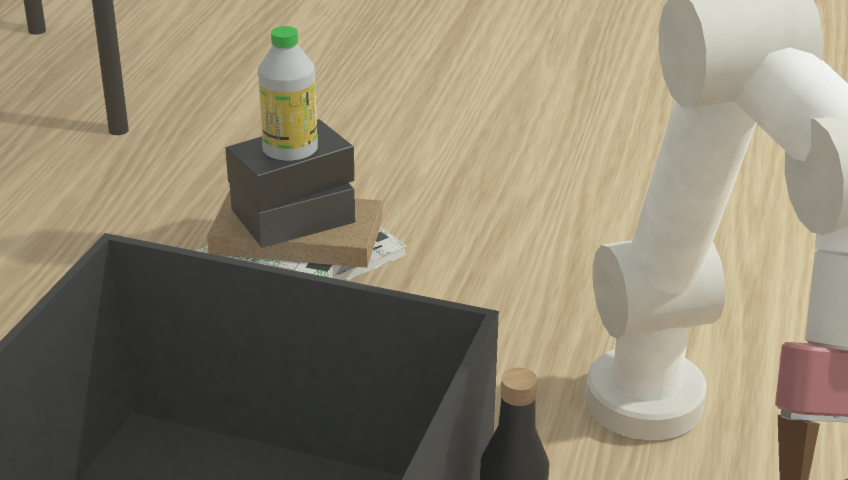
[request] I want to know how far the bottle at (287, 98) is from the camera. (in m)
[reply] 1.62 m
[request] The point at (673, 166) and the point at (537, 352): which one is nearer to the camera?
[reply] The point at (673, 166)
[request] For the point at (245, 101) and the point at (501, 298), whose distance to the camera is larger?
[reply] The point at (245, 101)
